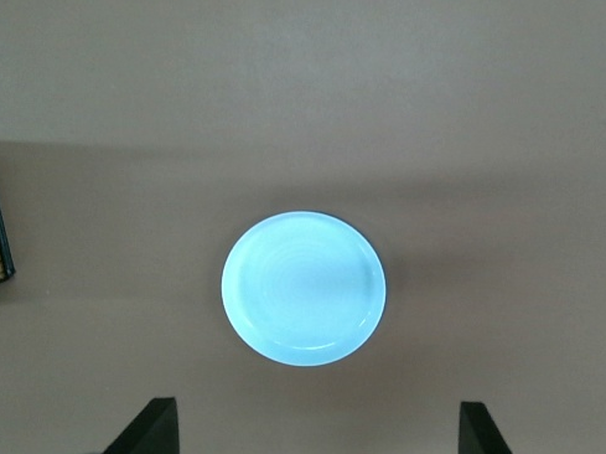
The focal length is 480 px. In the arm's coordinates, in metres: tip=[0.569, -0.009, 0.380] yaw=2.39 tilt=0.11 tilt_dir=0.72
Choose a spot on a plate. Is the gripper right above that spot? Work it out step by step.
Plate: at (304, 289)
Going straight down, the gripper lands at: (345, 215)
Gap right in the image: about -0.050 m
Gap up in the image: about -0.086 m
Image right, in the arm's axes = (cos(yaw), sin(yaw)) = (cos(2.39), sin(2.39)) = (-0.731, 0.683)
Image up, in the arm's axes = (-sin(yaw), cos(yaw)) = (-0.683, -0.731)
Move = gap right * image right + gap up * image up = -0.050 * (-0.731, 0.683) + (-0.086) * (-0.683, -0.731) = (0.095, 0.029) m
New position = tip + move = (0.569, -0.009) + (0.095, 0.029) = (0.664, 0.020) m
Length of the move = sqrt(0.095^2 + 0.029^2) = 0.099 m
Lined up (within 0.02 m)? 0.099 >= 0.02, so no
